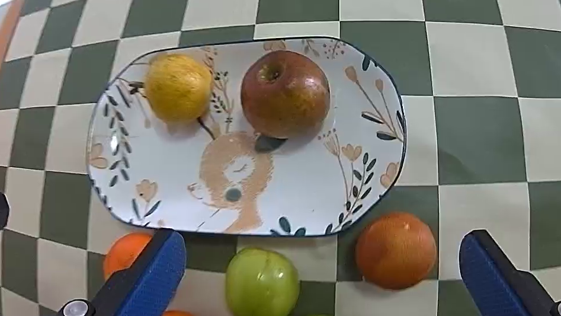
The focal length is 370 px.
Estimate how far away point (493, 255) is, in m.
0.094
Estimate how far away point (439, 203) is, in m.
0.274
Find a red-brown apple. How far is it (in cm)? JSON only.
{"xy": [285, 94], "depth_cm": 24.2}
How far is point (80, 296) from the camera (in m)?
0.276
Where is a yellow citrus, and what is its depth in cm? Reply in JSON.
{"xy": [179, 87], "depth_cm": 25.9}
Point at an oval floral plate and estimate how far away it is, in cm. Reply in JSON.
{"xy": [134, 179], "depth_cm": 29.4}
